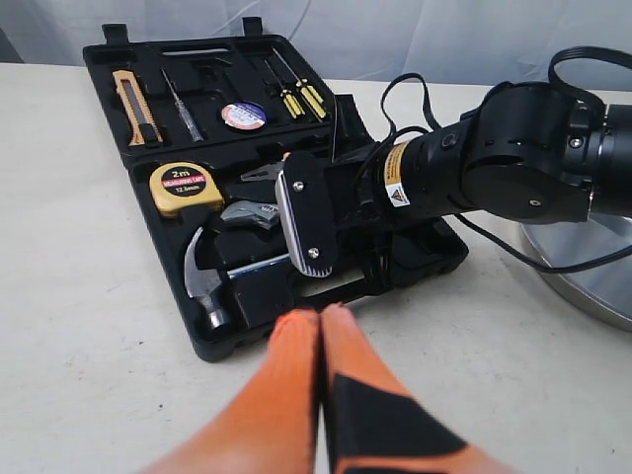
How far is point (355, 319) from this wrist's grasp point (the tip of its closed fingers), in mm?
302

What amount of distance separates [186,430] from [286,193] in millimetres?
176

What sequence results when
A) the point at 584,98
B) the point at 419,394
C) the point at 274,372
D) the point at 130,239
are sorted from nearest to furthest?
the point at 274,372
the point at 584,98
the point at 419,394
the point at 130,239

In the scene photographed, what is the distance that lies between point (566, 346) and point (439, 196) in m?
0.23

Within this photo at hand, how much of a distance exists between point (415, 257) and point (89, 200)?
1.002 feet

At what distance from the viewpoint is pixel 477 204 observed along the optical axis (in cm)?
28.9

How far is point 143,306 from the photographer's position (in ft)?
1.28

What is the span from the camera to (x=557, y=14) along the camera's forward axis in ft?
2.49

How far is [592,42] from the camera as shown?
808 millimetres

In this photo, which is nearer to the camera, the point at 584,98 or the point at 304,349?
the point at 304,349

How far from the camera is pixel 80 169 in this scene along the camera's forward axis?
484 millimetres

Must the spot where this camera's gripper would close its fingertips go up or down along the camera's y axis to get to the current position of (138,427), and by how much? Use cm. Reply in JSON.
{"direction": "down", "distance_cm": 11.0}

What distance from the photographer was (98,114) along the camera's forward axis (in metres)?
0.55

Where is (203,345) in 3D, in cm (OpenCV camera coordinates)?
(-7.9, 9.3, 34.7)

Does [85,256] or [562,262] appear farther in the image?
[562,262]

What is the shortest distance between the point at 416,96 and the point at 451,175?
441 millimetres

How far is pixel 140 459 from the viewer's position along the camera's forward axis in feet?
1.04

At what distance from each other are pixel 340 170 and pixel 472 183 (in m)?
0.10

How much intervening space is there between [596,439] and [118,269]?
1.326 feet

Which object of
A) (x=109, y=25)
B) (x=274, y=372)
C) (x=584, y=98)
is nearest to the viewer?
(x=274, y=372)

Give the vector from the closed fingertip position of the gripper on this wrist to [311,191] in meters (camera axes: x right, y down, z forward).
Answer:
(-0.004, -0.047, 0.191)

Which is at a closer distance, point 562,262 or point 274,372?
point 274,372

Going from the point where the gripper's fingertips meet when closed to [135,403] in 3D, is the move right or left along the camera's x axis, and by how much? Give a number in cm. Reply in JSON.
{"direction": "left", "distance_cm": 12.5}

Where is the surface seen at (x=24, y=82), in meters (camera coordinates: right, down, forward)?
(-0.333, -0.151, 0.563)

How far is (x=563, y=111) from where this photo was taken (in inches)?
9.70

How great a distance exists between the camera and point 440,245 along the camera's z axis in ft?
1.50

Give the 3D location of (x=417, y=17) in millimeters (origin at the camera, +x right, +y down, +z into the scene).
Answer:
(149, -289, 718)
